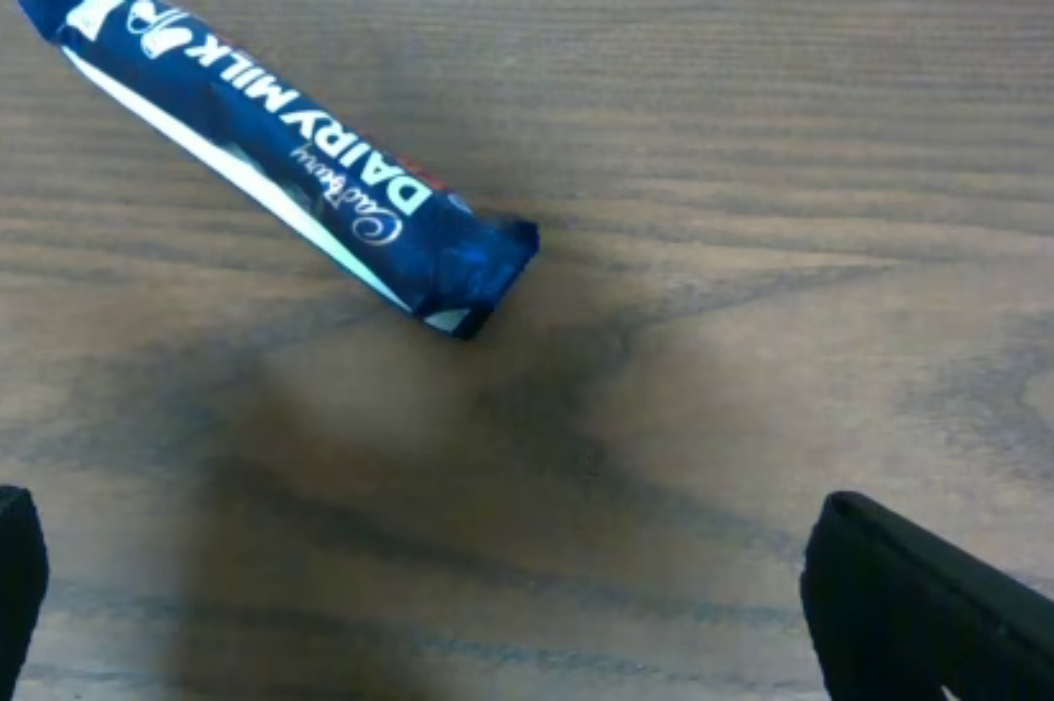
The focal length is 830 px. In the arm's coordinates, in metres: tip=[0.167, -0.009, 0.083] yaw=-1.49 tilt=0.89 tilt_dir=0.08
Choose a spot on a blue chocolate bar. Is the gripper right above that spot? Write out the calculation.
Blue chocolate bar: at (443, 257)
Going straight down, the gripper lands at: (410, 579)
Gap right in the image ≈ 0.006 m
Gap up in the image ≈ 0.068 m
Image right, in the arm's axes = (cos(yaw), sin(yaw)) = (cos(-1.49), sin(-1.49)) = (0.081, -0.997)
Image up, in the arm's axes = (-sin(yaw), cos(yaw)) = (0.997, 0.081)
Move = gap right · image right + gap up · image up = 0.006 · (0.081, -0.997) + 0.068 · (0.997, 0.081) = (0.068, 0.000) m
New position = tip + move = (0.167, -0.009) + (0.068, 0.000) = (0.235, -0.009) m
Length of the move = √(0.068² + 0.000²) = 0.068 m
Lined up (within 0.02 m)? 0.068 ≥ 0.02, so no
